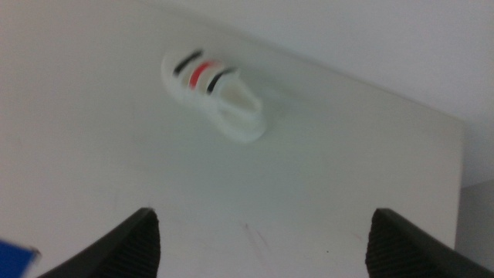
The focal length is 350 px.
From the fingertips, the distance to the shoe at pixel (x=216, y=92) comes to 0.23 metres.
